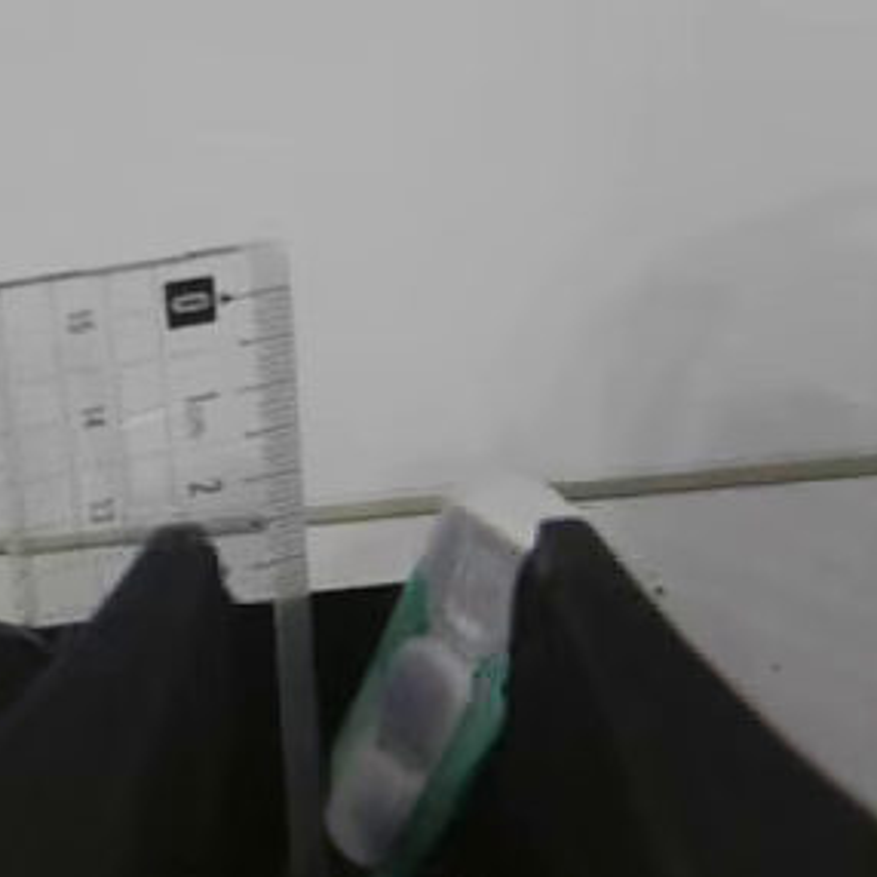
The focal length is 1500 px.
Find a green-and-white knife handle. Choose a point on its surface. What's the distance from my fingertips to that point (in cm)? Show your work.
Where the fingertips would meet: at (359, 567), depth ~ 12.1 cm
Green-and-white knife handle: at (415, 706), depth ~ 15.3 cm
Forward = object depth - fingertip depth = 15.3 - 12.1 = 3.2 cm
Right of the fingertips ~ 0.5 cm
Down from the fingertips ~ 2.1 cm
Total distance = sqrt(forward**2 + right**2 + down**2) = sqrt(3.2**2 + 0.5**2 + 2.1**2) = 3.9 cm
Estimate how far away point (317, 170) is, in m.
0.329
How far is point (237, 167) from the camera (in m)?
0.330
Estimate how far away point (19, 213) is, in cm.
32.3
